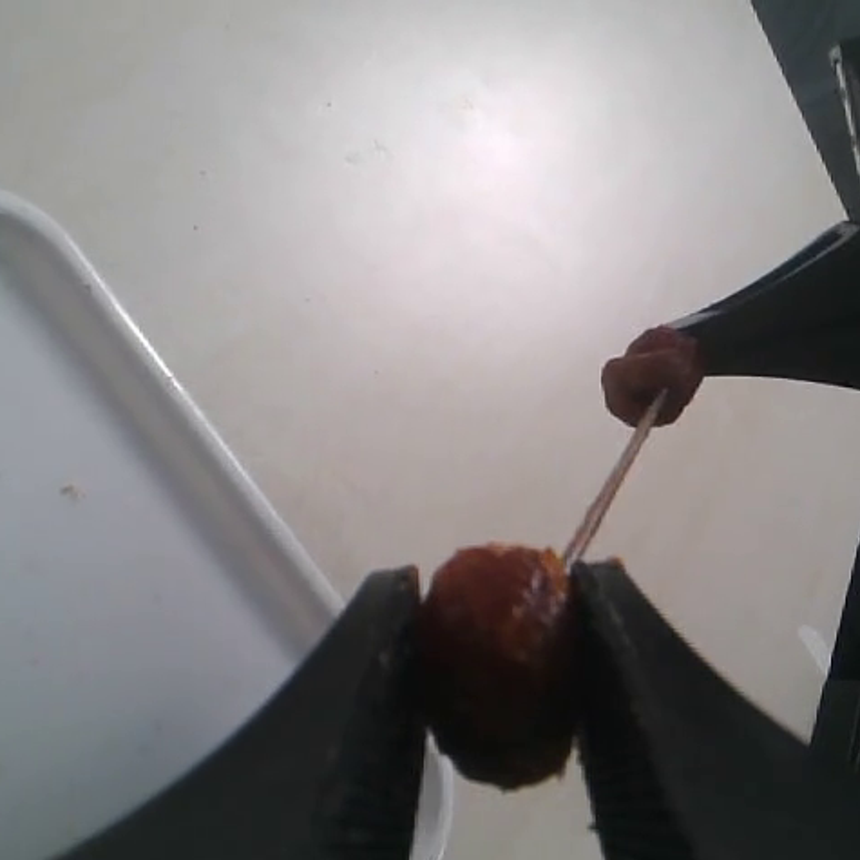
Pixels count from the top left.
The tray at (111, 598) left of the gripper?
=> Yes
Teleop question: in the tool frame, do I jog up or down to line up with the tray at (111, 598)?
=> Move the gripper down.
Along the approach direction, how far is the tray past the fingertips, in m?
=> 0.113 m or so.
